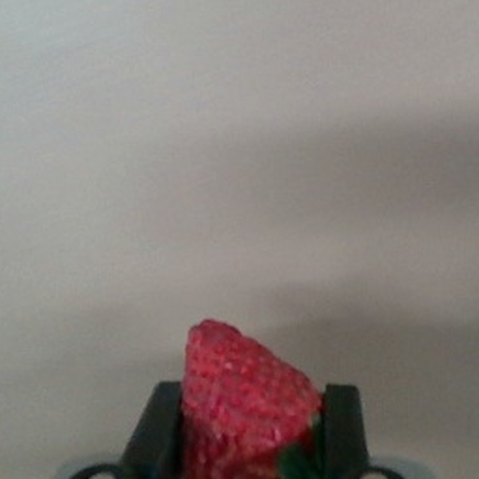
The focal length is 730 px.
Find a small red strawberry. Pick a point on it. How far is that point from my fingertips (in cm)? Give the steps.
Where the fingertips would meet: at (260, 427), depth: about 16.4 cm
Small red strawberry: at (244, 421), depth: about 13.8 cm
Forward = object depth - fingertip depth = 13.8 - 16.4 = -2.6 cm
Right of the fingertips: about -0.1 cm
Down from the fingertips: about -1.0 cm
Total distance = sqrt(forward^2 + right^2 + down^2) = sqrt((-2.6)^2 + (-0.1)^2 + (-1.0)^2) = 2.8 cm
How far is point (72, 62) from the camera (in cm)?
19.7
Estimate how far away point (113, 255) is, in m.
0.204
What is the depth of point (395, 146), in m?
0.200
